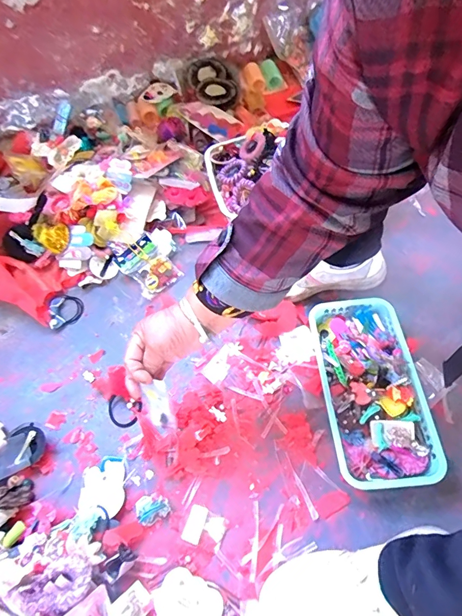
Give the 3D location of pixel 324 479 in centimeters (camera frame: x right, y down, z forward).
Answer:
(12.5, 23.0, 52.7)

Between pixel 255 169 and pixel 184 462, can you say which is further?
pixel 255 169

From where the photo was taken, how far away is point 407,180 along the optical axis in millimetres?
306

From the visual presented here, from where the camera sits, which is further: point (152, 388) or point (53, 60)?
point (53, 60)

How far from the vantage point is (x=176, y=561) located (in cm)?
49.0

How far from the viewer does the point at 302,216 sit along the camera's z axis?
1.184ft

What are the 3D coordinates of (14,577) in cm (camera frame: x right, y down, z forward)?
(-24.4, 30.5, 44.2)

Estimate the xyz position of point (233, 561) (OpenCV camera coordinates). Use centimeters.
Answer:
(0.3, 31.4, 48.5)

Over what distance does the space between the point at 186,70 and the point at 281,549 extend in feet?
3.41

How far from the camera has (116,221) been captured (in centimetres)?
72.2

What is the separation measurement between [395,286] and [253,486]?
15.81 inches

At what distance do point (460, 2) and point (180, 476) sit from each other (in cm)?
54.4

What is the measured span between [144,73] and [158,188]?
1.267 ft

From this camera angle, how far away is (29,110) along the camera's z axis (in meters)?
0.93

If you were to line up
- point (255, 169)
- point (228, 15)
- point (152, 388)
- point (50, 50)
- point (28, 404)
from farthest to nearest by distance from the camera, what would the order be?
point (228, 15) > point (50, 50) > point (255, 169) > point (28, 404) > point (152, 388)

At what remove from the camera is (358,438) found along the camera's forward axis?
541 millimetres

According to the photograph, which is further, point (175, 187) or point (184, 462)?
point (175, 187)

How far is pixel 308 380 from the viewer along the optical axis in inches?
23.08

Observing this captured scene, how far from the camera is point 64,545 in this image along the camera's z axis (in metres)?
0.47

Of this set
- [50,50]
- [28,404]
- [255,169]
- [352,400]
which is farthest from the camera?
[50,50]

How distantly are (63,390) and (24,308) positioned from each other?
0.16 metres

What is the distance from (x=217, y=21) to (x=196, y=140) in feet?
1.09

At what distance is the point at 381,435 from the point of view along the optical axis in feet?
1.70
